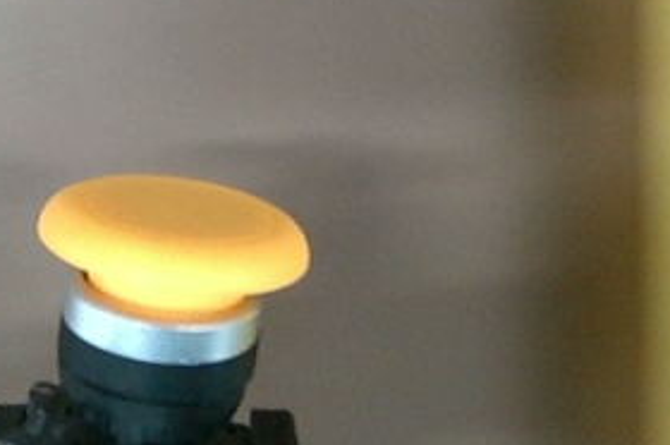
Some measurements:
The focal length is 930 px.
would the yellow button at <180, 250> be more than 5 centimetres across
Reply YES or NO.
NO

How far away does the yellow button at <180, 250> sit from the point where this was shot?
I'd estimate 12.3 centimetres.

